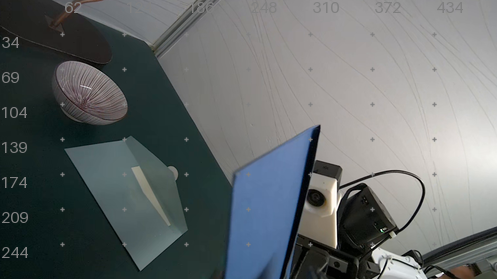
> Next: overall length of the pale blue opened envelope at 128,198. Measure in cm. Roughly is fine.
approximately 22 centimetres
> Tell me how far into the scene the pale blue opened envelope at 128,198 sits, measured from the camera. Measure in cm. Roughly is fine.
approximately 39 centimetres
